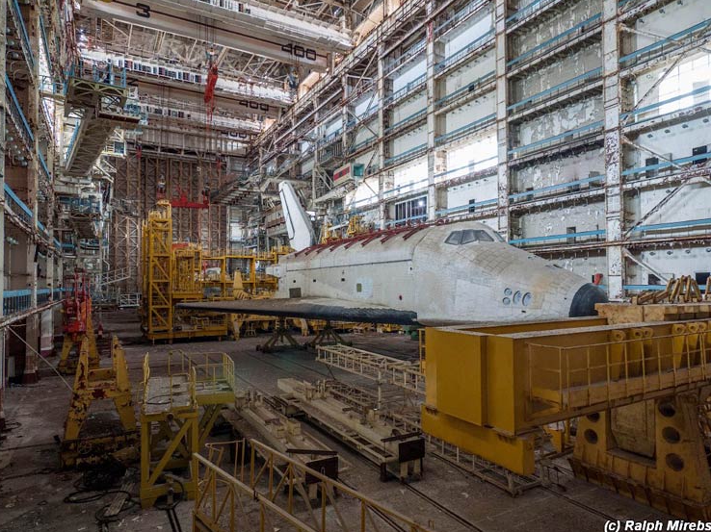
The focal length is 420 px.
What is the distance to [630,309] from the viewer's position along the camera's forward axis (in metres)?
5.48

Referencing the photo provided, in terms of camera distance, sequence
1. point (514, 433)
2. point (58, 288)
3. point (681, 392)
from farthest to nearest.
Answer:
point (58, 288) > point (681, 392) > point (514, 433)

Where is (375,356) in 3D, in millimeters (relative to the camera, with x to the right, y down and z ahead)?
(420, 1934, 9017)

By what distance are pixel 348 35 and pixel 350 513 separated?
30.5 metres

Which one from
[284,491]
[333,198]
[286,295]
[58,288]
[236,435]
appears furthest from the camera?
[333,198]

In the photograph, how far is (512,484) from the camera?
555 cm

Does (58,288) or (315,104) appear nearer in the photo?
(58,288)

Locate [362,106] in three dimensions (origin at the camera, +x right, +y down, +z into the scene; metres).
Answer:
(0.49, -11.03, 29.04)

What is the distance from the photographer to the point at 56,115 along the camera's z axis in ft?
68.6

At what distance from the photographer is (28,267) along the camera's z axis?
1242cm

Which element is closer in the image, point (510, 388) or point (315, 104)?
point (510, 388)

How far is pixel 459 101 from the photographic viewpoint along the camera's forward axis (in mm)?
20309

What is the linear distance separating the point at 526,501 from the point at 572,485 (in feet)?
2.97

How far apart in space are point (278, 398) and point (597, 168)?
13.4m

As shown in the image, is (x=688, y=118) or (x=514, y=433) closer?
(x=514, y=433)

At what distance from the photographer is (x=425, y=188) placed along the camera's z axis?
22504 mm

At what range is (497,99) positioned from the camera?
59.3 feet

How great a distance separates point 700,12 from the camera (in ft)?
39.9

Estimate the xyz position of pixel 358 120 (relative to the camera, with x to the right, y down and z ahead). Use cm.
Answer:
(22, -969, 2805)

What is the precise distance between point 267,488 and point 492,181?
16619 mm

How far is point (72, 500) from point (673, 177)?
629 inches

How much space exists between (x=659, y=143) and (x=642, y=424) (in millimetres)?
11252

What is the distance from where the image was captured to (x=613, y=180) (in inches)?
549
